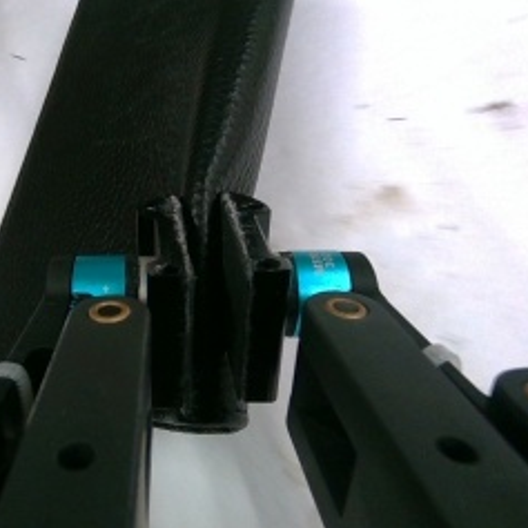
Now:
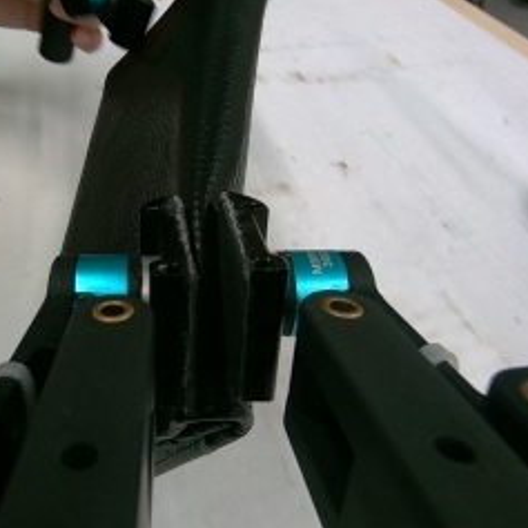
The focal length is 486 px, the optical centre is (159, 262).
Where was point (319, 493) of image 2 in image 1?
on the gripper
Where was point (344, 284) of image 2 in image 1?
on the gripper
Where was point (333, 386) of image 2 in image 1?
on the gripper
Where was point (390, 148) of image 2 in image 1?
out of view
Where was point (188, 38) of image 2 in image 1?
moved
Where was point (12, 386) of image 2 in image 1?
on the gripper
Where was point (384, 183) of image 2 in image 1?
out of view
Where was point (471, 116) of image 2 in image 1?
out of view
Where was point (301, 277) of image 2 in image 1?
on the gripper
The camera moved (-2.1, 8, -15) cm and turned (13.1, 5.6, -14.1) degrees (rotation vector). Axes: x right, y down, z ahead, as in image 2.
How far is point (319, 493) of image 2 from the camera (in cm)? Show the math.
In image 1: it moves with the camera, so can't triangulate
Depth by eye ≈ 7.6 cm
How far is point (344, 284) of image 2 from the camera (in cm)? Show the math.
In image 1: it moves with the camera, so can't triangulate
Depth by eye ≈ 8.9 cm
